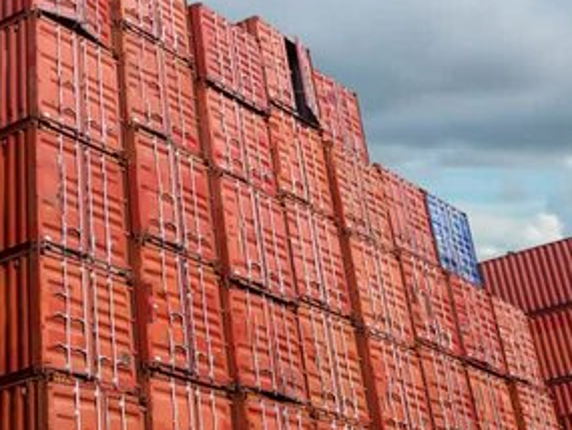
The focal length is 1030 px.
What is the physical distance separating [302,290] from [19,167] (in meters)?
8.95

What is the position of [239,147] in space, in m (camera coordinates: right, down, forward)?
(-1.15, -1.68, 25.81)

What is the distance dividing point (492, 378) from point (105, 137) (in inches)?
710

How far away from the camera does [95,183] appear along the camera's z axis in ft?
67.0

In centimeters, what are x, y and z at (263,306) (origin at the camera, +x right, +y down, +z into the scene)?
(-52, 208, 2387)

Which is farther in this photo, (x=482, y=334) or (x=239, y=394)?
(x=482, y=334)

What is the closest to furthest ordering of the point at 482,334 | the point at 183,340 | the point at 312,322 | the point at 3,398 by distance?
the point at 3,398
the point at 183,340
the point at 312,322
the point at 482,334

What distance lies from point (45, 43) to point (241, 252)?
6.72m

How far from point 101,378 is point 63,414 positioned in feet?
4.45

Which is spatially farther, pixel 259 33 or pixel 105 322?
pixel 259 33

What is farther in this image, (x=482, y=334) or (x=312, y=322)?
(x=482, y=334)

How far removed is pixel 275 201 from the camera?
26202 millimetres

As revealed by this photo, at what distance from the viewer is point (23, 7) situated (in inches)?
830

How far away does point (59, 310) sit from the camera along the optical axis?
59.8 feet

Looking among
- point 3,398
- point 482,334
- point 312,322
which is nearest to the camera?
point 3,398

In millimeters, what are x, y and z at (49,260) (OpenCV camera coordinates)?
(-4292, 832, 18492)

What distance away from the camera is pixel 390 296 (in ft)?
98.8

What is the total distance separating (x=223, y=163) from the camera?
24.8 meters

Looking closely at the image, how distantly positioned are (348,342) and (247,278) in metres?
4.40

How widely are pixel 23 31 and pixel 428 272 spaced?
16.9m

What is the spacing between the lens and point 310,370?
24775mm

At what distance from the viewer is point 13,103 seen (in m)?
20.1

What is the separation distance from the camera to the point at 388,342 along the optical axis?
28699 millimetres
